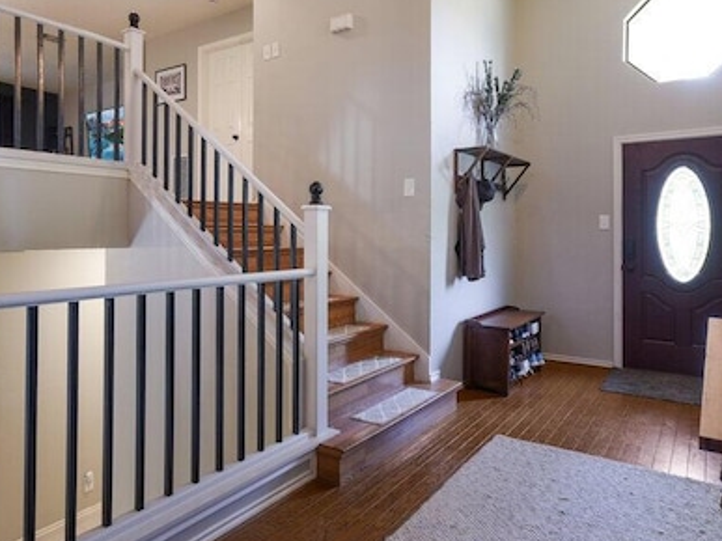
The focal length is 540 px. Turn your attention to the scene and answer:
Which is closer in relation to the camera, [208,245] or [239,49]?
[208,245]

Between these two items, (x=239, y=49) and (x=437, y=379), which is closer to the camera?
(x=437, y=379)

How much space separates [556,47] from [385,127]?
221cm

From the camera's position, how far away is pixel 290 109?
14.0 feet

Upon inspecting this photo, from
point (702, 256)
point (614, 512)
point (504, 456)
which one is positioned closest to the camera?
point (614, 512)

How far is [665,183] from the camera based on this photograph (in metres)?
4.55

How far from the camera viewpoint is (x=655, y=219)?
4.61 metres

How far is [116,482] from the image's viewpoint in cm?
367

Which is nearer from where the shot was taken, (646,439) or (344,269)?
(646,439)

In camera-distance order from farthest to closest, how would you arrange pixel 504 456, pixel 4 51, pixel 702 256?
pixel 4 51
pixel 702 256
pixel 504 456

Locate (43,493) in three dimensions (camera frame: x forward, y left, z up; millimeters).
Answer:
(4550, 2697, -1880)

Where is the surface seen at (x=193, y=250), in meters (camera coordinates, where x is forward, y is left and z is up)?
(3.03, 0.97, 0.12)

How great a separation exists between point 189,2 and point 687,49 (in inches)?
193

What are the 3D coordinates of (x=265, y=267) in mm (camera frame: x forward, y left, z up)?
(3528, 636, 25)

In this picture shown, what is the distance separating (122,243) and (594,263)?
3896mm

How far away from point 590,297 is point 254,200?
3097 mm

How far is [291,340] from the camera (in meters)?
2.65

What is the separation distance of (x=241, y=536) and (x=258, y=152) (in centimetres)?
313

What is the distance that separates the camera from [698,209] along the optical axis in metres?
4.46

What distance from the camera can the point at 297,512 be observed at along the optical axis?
2.35 m

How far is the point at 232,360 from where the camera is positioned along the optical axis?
9.67 ft

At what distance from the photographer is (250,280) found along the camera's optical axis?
2.27 metres

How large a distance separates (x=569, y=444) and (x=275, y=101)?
327 cm
